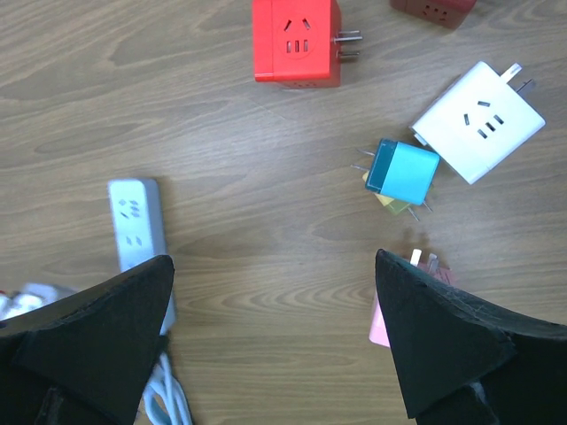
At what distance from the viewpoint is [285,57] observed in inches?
9.99

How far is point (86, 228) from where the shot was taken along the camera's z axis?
422 millimetres

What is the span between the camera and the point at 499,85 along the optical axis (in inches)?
8.73

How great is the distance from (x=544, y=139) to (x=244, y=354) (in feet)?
1.177

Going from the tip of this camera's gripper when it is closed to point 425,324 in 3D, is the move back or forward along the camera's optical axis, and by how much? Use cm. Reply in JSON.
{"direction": "back", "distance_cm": 5.4}

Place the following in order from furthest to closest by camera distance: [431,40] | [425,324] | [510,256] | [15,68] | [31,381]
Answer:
[15,68]
[510,256]
[431,40]
[425,324]
[31,381]

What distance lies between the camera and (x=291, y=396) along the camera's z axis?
39.8 cm

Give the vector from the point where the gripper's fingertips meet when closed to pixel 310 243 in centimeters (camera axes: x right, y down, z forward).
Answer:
(3.0, 0.8, 19.8)

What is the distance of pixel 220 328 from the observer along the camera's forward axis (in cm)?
40.2

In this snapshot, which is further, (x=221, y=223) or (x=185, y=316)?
(x=185, y=316)

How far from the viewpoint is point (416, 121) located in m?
0.247

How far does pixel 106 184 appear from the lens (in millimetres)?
399

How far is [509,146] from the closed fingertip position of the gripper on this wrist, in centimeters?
18.3

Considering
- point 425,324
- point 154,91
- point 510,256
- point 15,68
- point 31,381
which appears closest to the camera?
point 31,381

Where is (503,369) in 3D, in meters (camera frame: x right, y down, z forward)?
(0.038, 0.027, 0.061)

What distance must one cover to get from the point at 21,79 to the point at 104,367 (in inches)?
17.45

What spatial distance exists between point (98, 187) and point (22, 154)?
115mm

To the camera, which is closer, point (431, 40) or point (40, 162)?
point (431, 40)

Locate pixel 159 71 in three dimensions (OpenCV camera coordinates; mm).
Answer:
(-127, -145, 350)

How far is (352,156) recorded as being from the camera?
31.7 centimetres

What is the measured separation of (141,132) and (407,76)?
0.884 ft

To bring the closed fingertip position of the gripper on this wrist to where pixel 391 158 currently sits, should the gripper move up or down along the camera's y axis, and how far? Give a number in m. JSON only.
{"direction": "up", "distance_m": 0.061}

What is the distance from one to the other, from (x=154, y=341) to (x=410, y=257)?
0.256 metres

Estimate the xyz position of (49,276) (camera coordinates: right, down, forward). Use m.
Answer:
(-0.313, 0.082, 0.459)

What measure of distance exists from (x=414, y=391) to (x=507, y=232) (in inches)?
9.73

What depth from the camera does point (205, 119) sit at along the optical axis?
0.348 m

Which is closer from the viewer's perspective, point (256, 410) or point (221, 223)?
point (221, 223)
